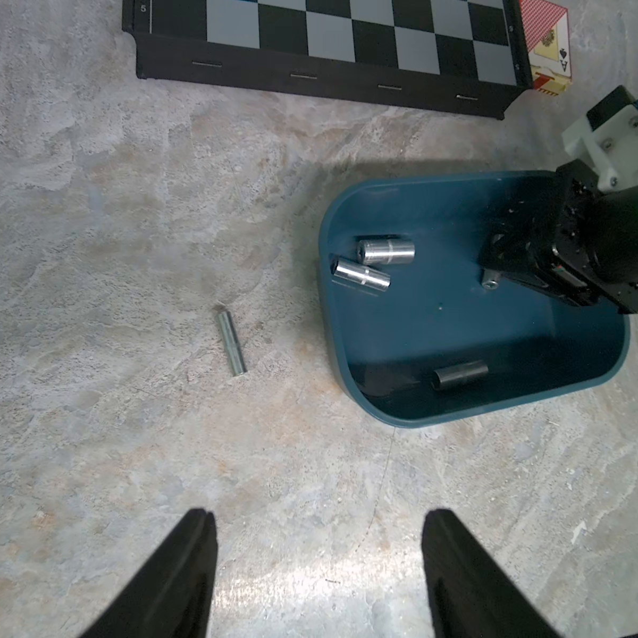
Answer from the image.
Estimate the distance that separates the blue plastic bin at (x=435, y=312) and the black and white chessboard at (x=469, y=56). about 22.4 cm
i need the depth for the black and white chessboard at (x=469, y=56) about 32.9 cm
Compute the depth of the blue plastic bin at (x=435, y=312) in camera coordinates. about 31.9 cm
